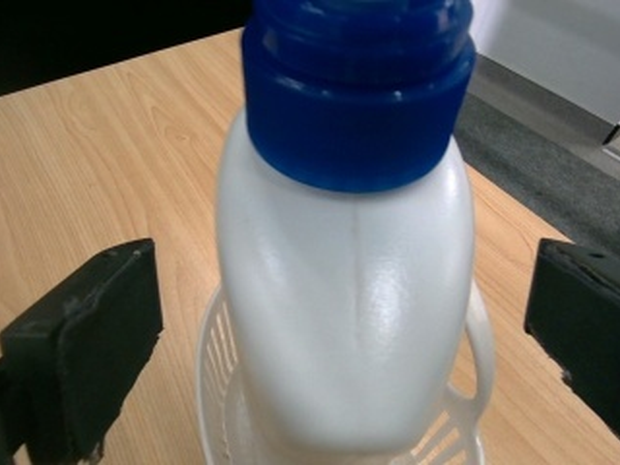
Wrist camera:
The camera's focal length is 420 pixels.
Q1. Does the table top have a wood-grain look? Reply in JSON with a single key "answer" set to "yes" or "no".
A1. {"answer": "yes"}

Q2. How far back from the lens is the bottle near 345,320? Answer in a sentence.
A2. I'd say 6.4 cm.

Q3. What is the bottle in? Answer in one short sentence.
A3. The bottle is in a white plastic basket with slotted sides.

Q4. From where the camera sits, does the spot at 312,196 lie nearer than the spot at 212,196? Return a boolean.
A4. true

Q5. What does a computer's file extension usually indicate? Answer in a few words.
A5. The type of file

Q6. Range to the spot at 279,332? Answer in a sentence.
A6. The camera is 6.5 cm from the spot at 279,332.

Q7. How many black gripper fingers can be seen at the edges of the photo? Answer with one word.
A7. Two

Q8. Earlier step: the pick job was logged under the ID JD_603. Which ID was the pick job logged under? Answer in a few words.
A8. JD_603

